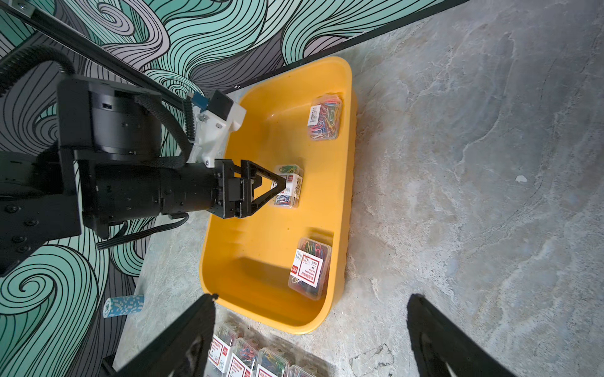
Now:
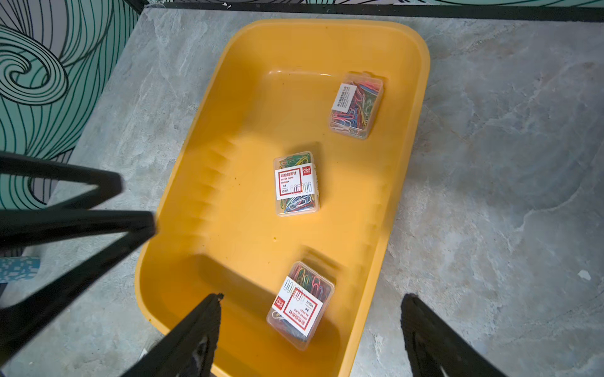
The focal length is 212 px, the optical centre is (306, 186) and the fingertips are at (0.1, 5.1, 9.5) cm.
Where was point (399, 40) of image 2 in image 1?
[333, 66]
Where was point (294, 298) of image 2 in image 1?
[303, 262]
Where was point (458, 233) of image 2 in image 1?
[416, 180]
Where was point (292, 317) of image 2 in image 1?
[304, 277]
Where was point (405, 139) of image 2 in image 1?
[347, 130]
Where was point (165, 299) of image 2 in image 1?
[220, 287]
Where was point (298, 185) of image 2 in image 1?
[291, 189]
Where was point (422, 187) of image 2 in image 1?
[383, 157]
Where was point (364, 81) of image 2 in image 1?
[326, 99]
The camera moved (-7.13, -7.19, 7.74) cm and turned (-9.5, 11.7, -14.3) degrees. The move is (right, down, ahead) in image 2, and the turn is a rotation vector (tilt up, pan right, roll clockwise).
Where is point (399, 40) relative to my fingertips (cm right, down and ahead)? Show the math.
Same point in image 1: (333, 66)
Lens distortion: small
Without the rotation = (333, 66) rotated by (9.5, -11.7, 14.3) degrees = (327, 24)
Parallax in x = 327 - 399 = -72 px
Pixels from centre = 327 - 306 = 21 px
Depth = (focal length × move right - pixels from centre × move ahead) / parallax = (212 × (-7.13) - 21 × 7.74) / (-72) = (-1511.56 - 162.54) / (-72) = -1674.1 / (-72) = 23.3 cm
Right of the camera ≈ 10.0 cm
Down from the camera ≈ -15.1 cm
From the fingertips = (right, down, depth) - fingertips = (10.0, -15.1, 23.3) - (0.1, 5.1, 9.5) = (9.9, -20.2, 13.8) cm
Between the fingers? no
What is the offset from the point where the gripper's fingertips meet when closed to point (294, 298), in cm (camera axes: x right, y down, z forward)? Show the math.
Same point in image 1: (303, 262)
Lens distortion: small
Without the rotation = (303, 262) rotated by (9.5, -11.7, 14.3) degrees = (246, 218)
Parallax in y = 218 - 298 = -80 px
Pixels from centre = 218 - 186 = 32 px
Depth = (focal length × move down - pixels from centre × move ahead) / parallax = (212 × (-7.19) - 32 × 7.74) / (-80) = (-1524.28 - 247.68) / (-80) = -1771.96 / (-80) = 22.1 cm
Right of the camera ≈ -1.3 cm
Down from the camera ≈ 10.9 cm
From the fingertips = (right, down, depth) - fingertips = (-1.3, 10.9, 22.1) - (0.1, 5.1, 9.5) = (-1.4, 5.8, 12.6) cm
Between the fingers? no
